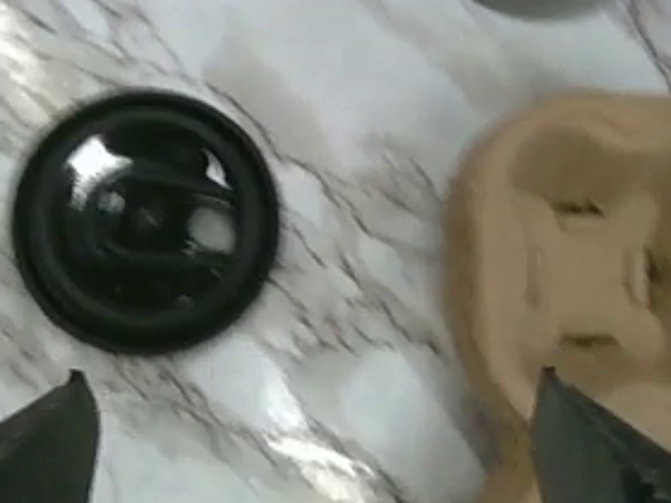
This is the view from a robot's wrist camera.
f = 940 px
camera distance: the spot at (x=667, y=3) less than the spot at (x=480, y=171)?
no
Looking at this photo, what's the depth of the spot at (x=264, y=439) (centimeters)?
32.3
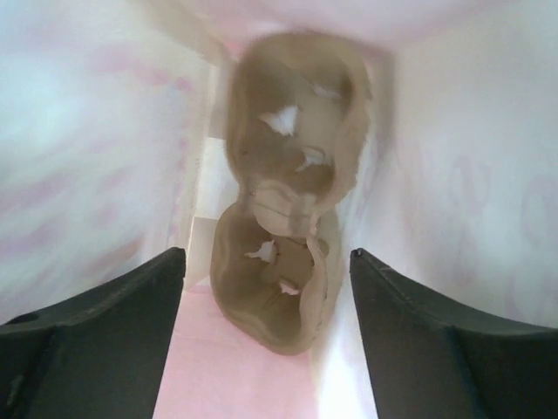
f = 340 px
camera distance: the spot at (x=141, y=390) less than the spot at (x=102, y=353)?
no
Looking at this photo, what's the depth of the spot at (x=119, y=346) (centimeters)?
8.9
